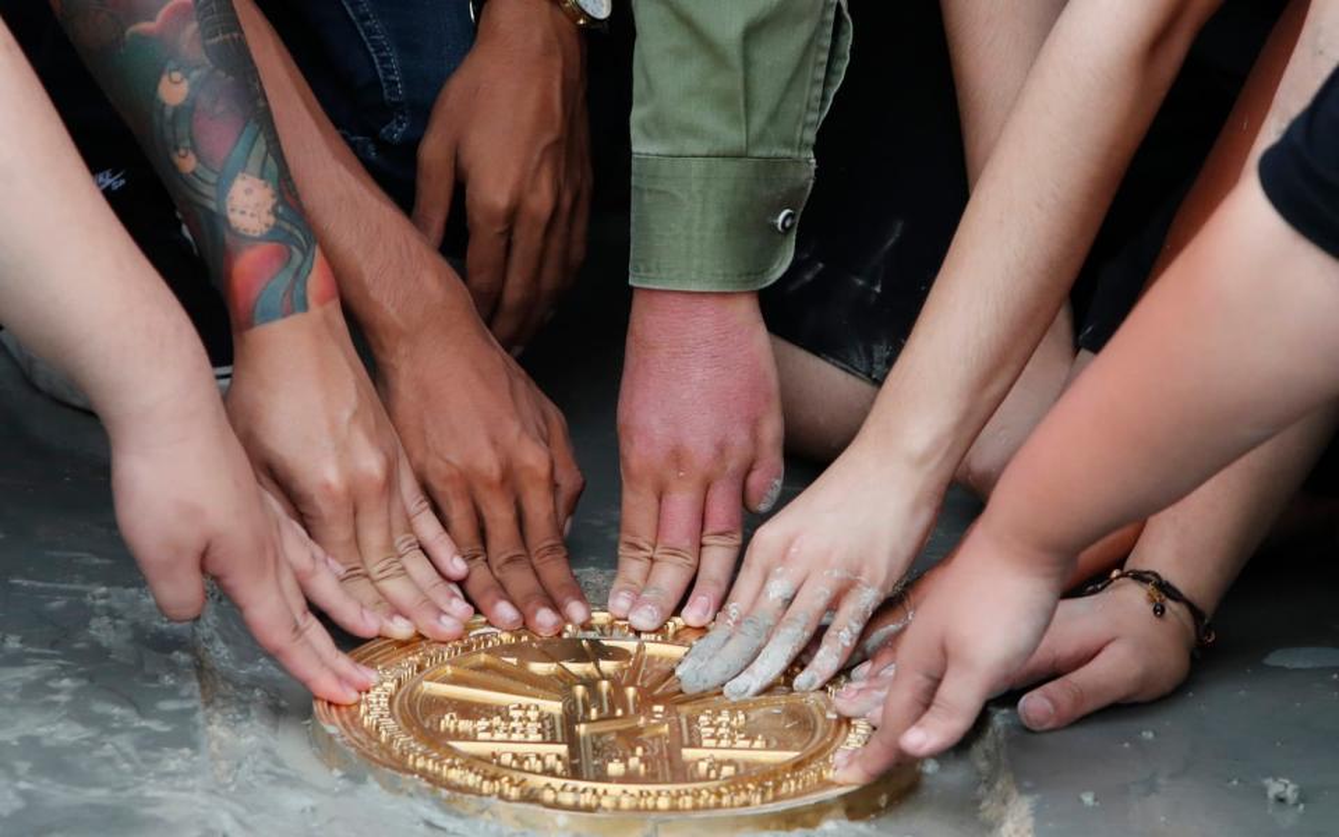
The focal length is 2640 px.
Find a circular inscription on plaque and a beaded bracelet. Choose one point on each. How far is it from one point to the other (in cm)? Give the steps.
Circular inscription on plaque: pixel (587, 723), depth ≈ 125.1 cm
Beaded bracelet: pixel (1161, 599), depth ≈ 131.2 cm
Gap across the image ≈ 28.9 cm
Depth gap = 131.2 − 125.1 = 6.1 cm
Straight-line distance = √(gap across the image² + depth gap²) = √(28.9² + 6.1²) = 29.5 cm
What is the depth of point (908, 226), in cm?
160.7
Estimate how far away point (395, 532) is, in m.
1.37
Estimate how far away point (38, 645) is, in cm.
131.7
